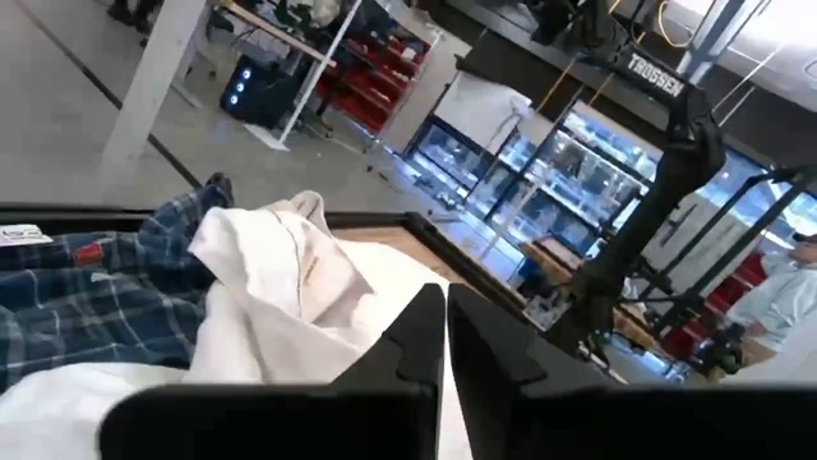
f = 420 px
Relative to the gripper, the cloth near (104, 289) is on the left.
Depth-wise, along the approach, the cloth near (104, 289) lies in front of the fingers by 15.8 centimetres.
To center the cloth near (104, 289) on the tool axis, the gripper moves 22.5 centimetres left and 7.8 centimetres down.
